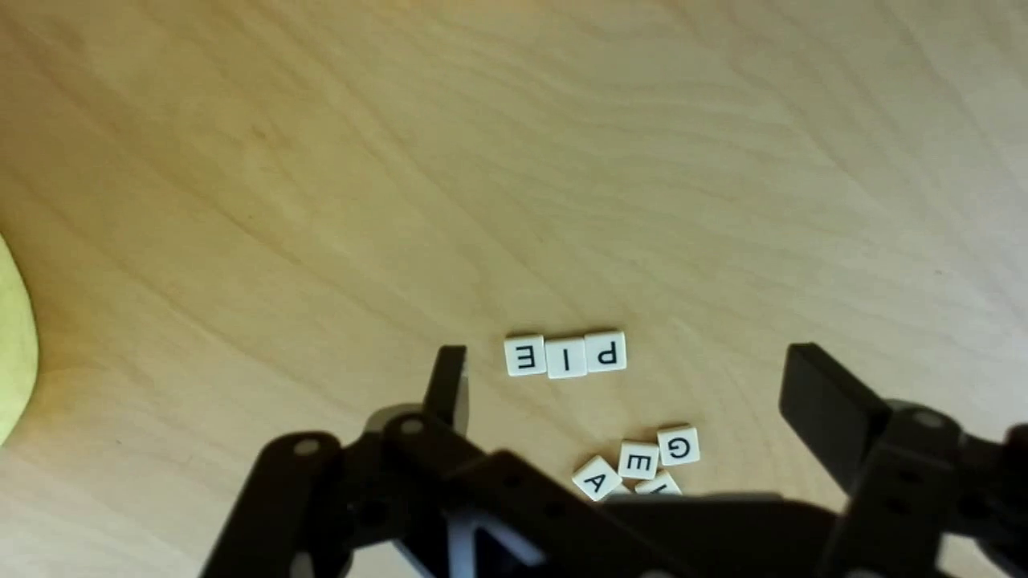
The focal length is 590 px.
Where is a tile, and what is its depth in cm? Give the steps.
Pixel: (565, 350)
Endpoints: (546, 360), (585, 356)
Span in pixels = √((585 - 546)² + (360 - 356)²) = 39 px
Real span ≈ 1.8 cm
Depth = focal length × real span / span in pixels = 590 × 1.8 / 39 = 27.2 cm
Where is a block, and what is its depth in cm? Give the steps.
Pixel: (605, 343)
Endpoints: (585, 353), (625, 349)
Span in pixels = √((625 - 585)² + (353 - 349)²) = 40 px
Real span ≈ 1.9 cm
Depth = focal length × real span / span in pixels = 590 × 1.9 / 40 = 28.0 cm
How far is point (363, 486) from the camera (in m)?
0.110
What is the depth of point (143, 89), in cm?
25.1
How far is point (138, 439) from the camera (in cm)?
30.0
